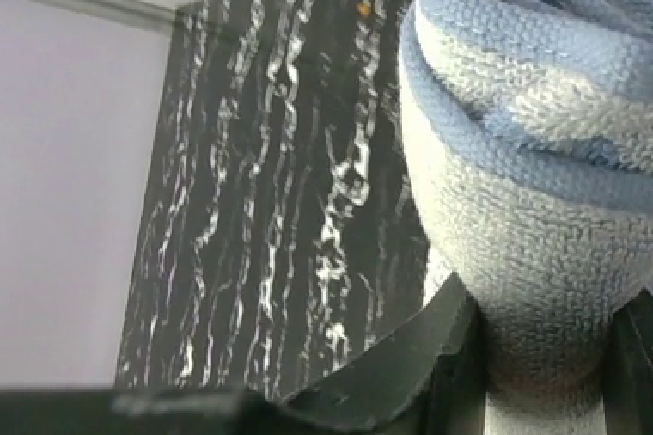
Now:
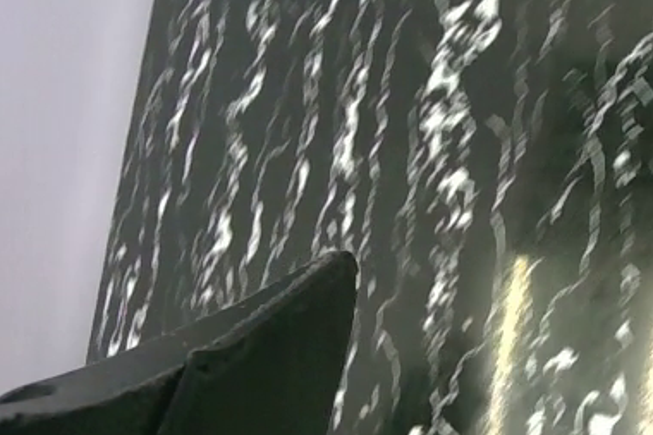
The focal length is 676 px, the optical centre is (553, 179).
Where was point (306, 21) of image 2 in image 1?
[245, 168]
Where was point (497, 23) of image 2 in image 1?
[366, 186]
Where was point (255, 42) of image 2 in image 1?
[214, 183]
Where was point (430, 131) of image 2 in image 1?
[322, 279]
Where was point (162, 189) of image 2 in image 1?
[153, 312]
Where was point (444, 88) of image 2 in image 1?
[331, 242]
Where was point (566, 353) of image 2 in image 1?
out of view
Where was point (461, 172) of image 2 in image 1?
[340, 326]
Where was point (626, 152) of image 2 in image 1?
hidden
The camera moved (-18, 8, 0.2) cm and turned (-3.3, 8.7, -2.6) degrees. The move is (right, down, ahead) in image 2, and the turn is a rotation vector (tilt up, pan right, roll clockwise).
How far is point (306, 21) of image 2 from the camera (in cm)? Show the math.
Same point in image 1: (245, 168)
Lens distortion: small
Without the rotation = (245, 168) rotated by (3.3, -8.7, 2.6) degrees = (111, 109)
Disparity in x = 111 − 306 = -195 px
Pixels from centre = 111 − 553 = -442 px
Depth = (focal length × move right − pixels from centre × move ahead) / disparity = (676 × (-18) − (-442) × 0.2) / (-195) = (-12168 − (-88.4)) / (-195) = -12079.6 / (-195) = 61.9 cm
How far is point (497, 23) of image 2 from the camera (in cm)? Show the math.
Same point in image 1: (366, 186)
Lens distortion: small
Without the rotation = (366, 186) rotated by (3.3, -8.7, 2.6) degrees = (250, 135)
Disparity in x = 250 − 497 = -247 px
Pixels from centre = 250 − 553 = -303 px
Depth = (focal length × move right − pixels from centre × move ahead) / disparity = (676 × (-18) − (-303) × 0.2) / (-247) = (-12168 − (-60.6)) / (-247) = -12107.4 / (-247) = 49.0 cm
